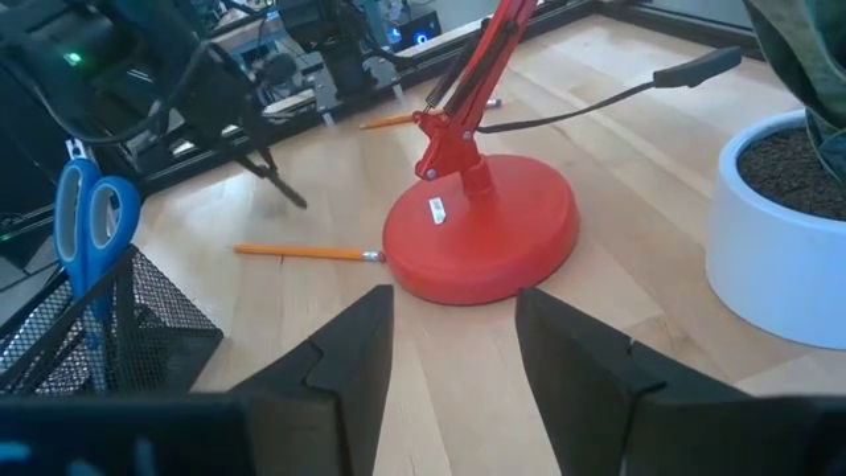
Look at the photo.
Input: If the blue-handled scissors at (x=93, y=245) is ranked as less distant from the camera than the orange pencil at (x=304, y=251), is that ranking correct or wrong?
Output: Correct
Input: Facing the camera, which way do I nudge the blue-handled scissors at (x=93, y=245) so it gets nearer the red lamp at (x=480, y=233), my right or left?
Output: Left
Input: Does nudging the blue-handled scissors at (x=93, y=245) on its right side, as the camera sees it, move it closer or farther, relative to the orange pencil at (x=304, y=251)?
Output: Farther
